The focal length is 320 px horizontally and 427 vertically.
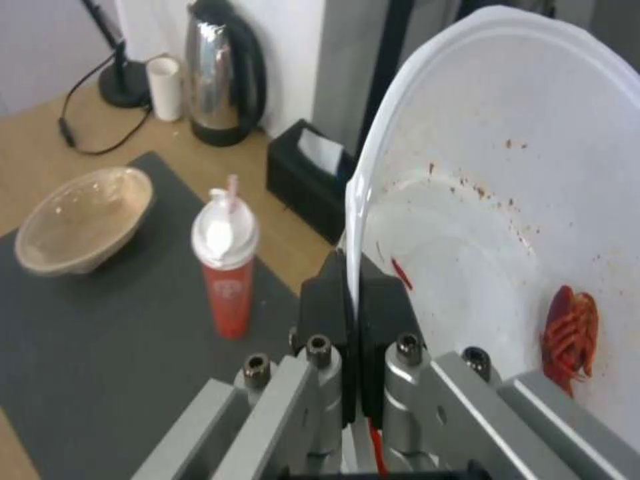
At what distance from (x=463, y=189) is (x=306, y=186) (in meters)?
0.505

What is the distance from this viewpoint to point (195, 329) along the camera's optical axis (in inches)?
22.14

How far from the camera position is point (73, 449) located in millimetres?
444

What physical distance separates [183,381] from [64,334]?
7.98 inches

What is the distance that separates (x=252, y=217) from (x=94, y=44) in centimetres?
102.8

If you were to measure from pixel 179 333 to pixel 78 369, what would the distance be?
0.148 m

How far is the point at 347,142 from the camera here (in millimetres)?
923

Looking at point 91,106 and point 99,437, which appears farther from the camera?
point 91,106

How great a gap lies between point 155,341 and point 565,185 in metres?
0.569

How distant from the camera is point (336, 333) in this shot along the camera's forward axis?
0.312 feet

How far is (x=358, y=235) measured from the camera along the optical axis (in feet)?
0.378

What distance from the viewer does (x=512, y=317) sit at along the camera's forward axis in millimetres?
195

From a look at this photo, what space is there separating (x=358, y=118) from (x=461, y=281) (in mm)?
767

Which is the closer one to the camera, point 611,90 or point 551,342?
point 611,90

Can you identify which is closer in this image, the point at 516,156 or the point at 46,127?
the point at 516,156

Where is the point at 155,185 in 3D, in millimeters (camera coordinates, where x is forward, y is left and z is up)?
(713, 367, 93)

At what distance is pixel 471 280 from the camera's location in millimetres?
196

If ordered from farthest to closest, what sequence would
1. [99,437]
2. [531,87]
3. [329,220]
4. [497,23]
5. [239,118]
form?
[239,118], [329,220], [99,437], [531,87], [497,23]

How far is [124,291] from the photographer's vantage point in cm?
57.3

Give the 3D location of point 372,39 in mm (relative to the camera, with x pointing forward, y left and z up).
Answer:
(778, -123, 366)

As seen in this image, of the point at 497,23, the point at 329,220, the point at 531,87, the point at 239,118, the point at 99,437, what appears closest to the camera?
the point at 497,23

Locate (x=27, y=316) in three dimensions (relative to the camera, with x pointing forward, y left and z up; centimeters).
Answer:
(52.2, 48.0, -9.2)

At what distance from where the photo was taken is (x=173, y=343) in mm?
543
